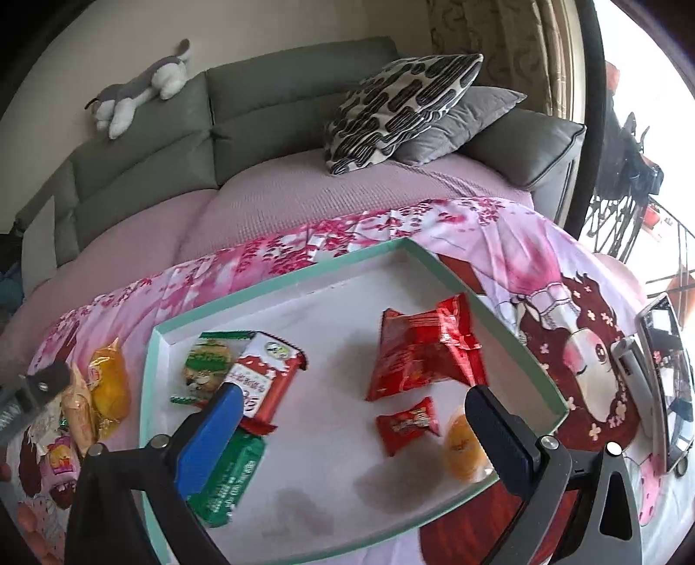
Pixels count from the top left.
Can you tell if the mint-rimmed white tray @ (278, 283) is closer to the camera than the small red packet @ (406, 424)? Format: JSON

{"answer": false}

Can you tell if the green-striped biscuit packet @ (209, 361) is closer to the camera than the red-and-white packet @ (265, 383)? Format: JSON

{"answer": false}

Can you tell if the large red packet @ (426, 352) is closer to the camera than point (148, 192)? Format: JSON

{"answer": true}

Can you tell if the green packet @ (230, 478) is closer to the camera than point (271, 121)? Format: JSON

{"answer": true}

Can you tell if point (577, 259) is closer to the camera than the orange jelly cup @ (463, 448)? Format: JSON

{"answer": false}

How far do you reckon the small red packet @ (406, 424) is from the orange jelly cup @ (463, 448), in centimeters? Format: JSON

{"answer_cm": 4.0}

